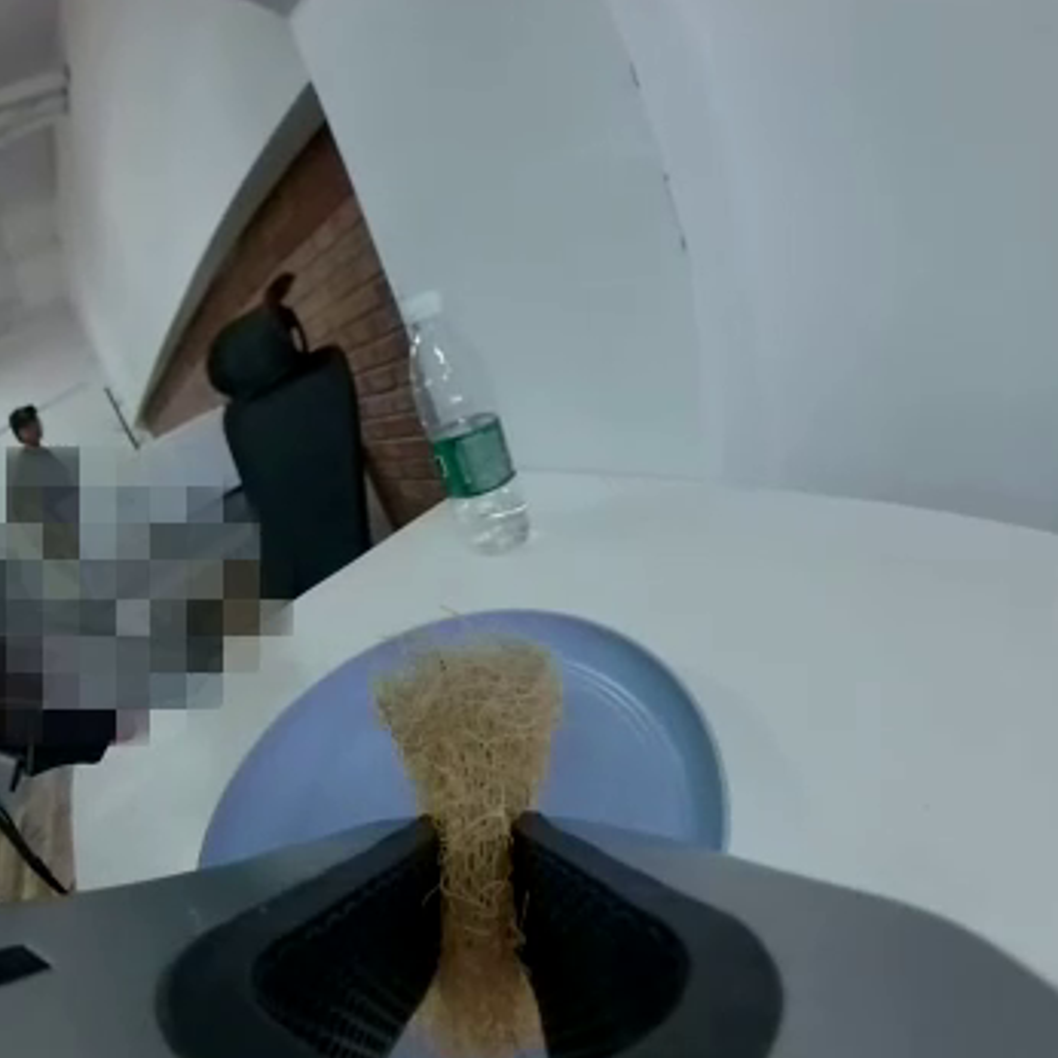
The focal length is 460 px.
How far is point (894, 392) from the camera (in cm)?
36.7
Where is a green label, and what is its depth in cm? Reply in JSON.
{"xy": [475, 463], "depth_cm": 37.4}
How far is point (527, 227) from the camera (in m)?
0.385
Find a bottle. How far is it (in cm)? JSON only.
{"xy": [447, 386], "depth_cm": 35.3}
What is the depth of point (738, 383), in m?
0.409
